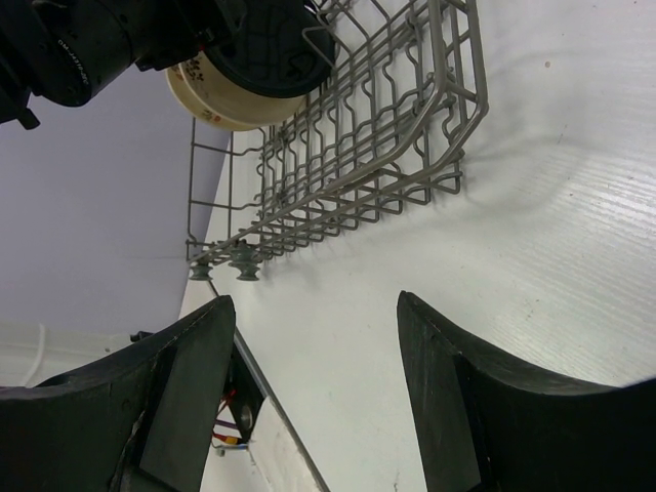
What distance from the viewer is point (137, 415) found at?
0.244ft

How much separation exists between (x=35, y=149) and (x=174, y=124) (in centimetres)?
20.4

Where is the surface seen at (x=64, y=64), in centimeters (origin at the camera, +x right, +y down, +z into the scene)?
(-16.4, -11.4, 24.6)

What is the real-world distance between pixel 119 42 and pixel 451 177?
246mm

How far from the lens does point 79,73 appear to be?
0.251m

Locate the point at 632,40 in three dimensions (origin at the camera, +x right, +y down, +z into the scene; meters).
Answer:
(0.158, -0.109, 0.209)

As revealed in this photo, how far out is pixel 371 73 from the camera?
37.8cm

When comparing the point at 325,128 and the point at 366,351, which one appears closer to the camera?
the point at 366,351

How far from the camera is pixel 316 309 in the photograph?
0.426 m

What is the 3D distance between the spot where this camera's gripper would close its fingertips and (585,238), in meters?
0.162

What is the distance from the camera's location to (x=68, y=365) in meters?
0.424

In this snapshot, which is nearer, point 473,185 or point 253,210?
point 473,185

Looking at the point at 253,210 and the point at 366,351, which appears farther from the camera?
the point at 253,210

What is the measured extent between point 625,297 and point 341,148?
0.282 m

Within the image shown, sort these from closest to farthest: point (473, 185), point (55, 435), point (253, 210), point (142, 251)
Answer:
point (55, 435), point (473, 185), point (253, 210), point (142, 251)

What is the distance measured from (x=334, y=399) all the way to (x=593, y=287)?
0.251 metres

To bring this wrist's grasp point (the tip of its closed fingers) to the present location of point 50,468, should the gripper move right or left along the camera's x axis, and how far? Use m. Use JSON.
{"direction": "left", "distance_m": 0.034}

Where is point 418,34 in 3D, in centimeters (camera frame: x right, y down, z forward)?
(7.3, -17.7, 33.1)

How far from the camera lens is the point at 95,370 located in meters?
0.080

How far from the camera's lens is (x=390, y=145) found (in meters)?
0.351

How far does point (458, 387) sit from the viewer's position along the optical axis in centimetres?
7.8

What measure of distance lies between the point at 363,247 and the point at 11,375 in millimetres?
363

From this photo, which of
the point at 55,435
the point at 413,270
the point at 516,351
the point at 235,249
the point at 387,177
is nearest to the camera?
the point at 55,435

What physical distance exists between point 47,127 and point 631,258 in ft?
2.348

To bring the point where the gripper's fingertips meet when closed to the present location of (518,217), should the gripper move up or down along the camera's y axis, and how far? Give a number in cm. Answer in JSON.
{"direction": "up", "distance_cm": 3.9}

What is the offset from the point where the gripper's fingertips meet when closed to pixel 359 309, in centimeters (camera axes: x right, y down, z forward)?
(3.2, 3.5, 22.0)

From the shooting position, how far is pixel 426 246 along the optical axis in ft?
1.018
